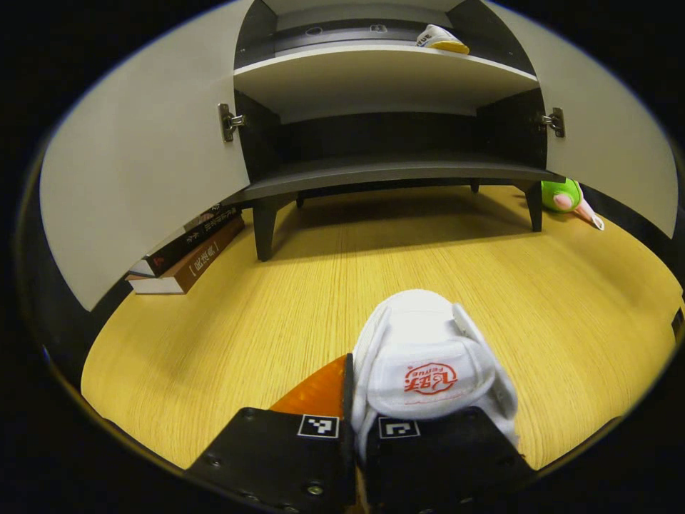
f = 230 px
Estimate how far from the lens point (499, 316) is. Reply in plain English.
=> About 16.5 cm.
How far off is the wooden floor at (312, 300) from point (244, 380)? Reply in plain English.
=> It comes to 12.0 cm.
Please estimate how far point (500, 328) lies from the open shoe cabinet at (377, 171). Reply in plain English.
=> It comes to 21.8 cm.
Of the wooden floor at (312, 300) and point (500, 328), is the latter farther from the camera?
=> No
